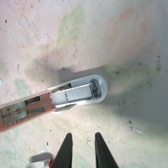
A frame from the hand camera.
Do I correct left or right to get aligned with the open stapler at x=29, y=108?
left
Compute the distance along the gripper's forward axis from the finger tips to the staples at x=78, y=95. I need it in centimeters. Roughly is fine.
approx. 3 centimeters
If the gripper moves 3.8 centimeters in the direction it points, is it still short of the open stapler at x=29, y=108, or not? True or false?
false
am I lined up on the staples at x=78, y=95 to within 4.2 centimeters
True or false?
true
